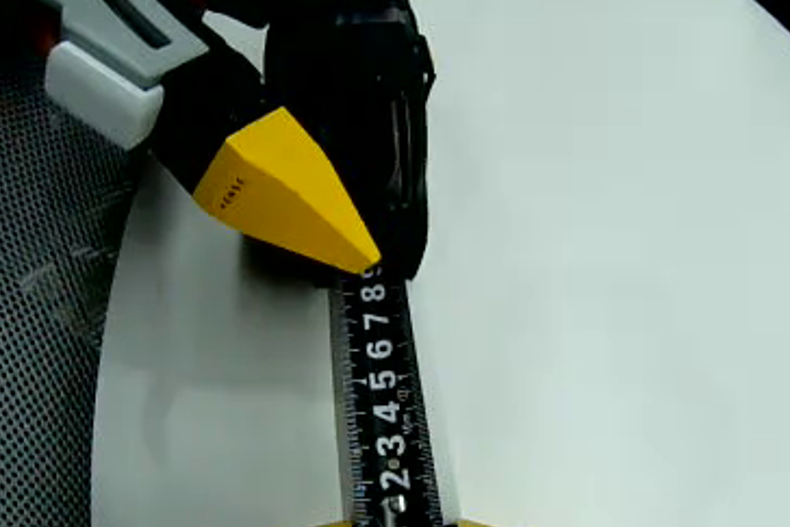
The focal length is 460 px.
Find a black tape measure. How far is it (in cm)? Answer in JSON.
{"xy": [383, 426], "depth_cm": 11.7}
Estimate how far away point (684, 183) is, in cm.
18.2
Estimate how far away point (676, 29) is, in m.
0.254
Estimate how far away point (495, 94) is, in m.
0.206
